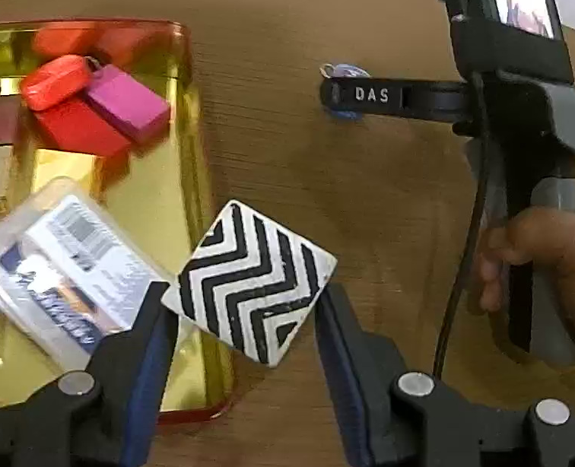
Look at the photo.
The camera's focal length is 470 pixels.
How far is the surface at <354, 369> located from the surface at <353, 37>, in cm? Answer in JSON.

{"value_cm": 36.7}

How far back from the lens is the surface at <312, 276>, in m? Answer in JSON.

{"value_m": 0.108}

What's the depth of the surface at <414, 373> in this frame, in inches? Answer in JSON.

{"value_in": 3.4}

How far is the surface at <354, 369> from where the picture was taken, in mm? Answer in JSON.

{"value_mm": 90}

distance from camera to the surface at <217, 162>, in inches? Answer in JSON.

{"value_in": 11.2}

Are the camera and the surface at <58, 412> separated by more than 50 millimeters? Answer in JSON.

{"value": true}

